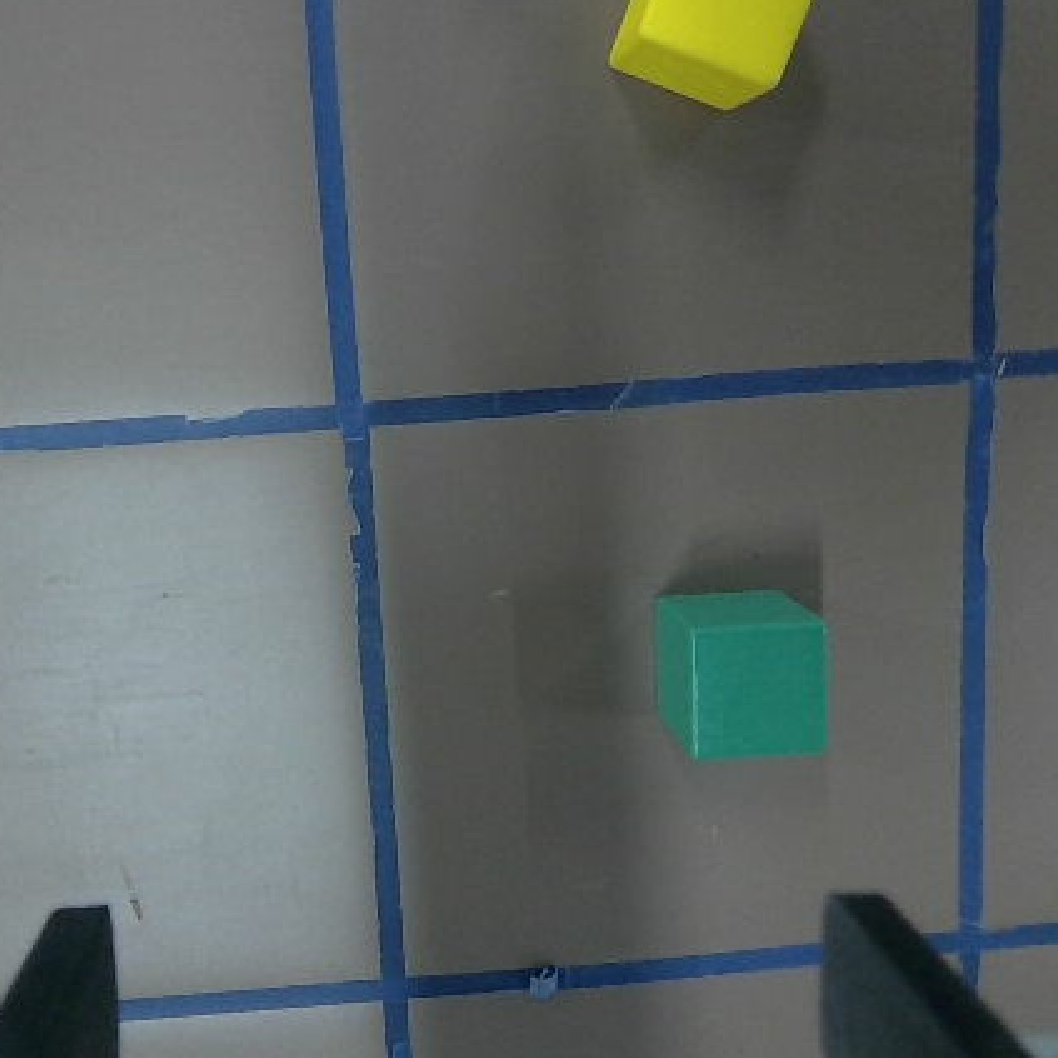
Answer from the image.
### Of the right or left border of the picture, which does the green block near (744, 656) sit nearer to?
right

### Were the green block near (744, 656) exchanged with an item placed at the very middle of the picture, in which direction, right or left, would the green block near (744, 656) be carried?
left

